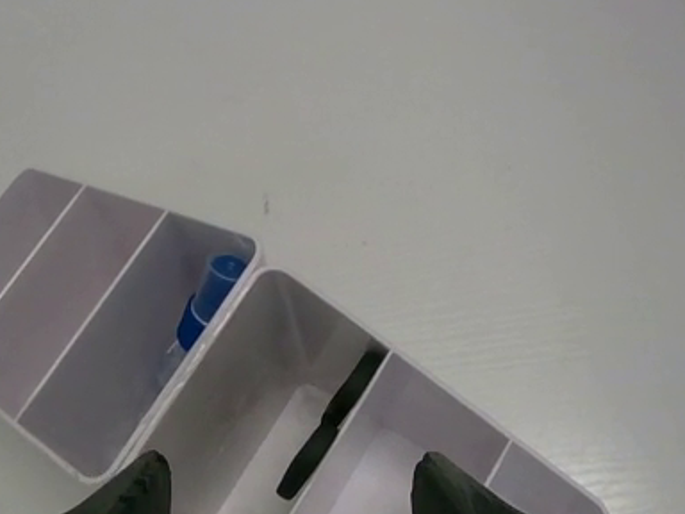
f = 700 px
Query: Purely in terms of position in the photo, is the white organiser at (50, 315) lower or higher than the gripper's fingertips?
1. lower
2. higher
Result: 2. higher
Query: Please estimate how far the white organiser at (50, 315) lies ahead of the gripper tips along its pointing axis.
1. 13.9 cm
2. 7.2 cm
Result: 1. 13.9 cm
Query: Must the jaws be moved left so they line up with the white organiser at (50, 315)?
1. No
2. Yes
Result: 2. Yes
